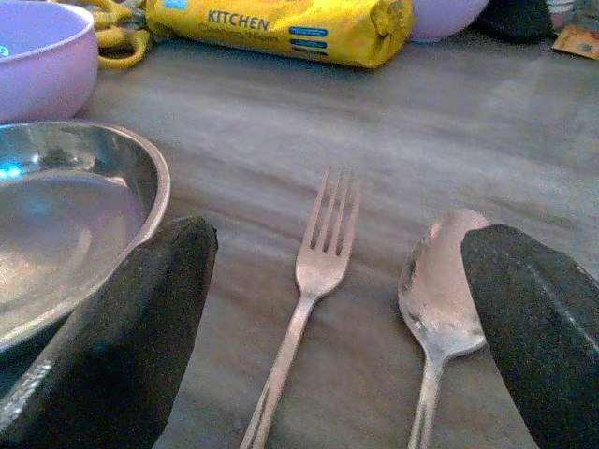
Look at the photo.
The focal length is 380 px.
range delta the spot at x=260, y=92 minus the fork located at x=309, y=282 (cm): 15.9
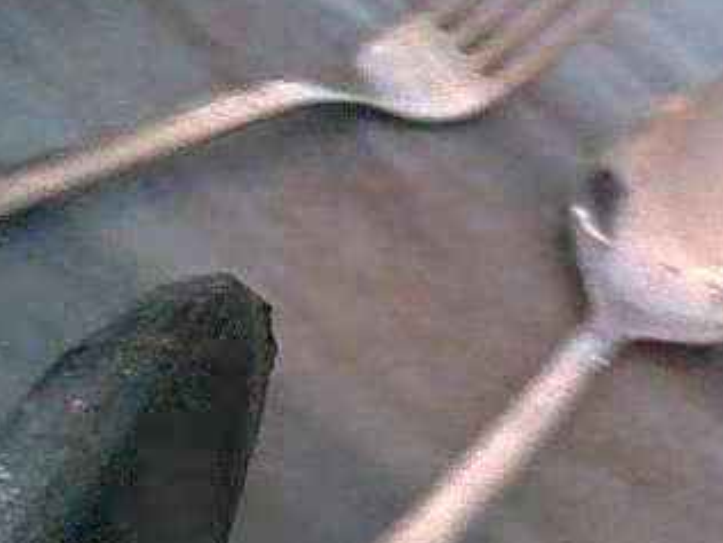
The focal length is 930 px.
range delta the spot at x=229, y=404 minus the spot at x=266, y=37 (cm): -8.2
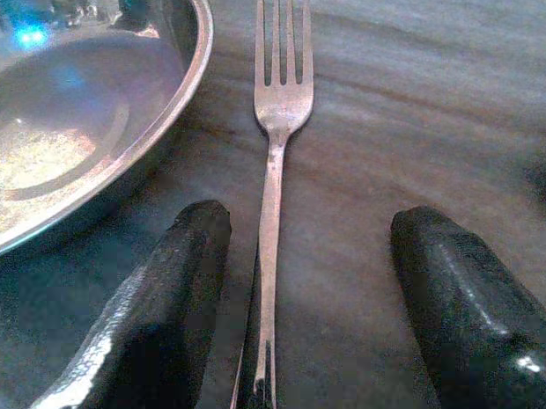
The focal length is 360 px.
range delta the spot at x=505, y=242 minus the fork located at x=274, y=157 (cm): -2.3
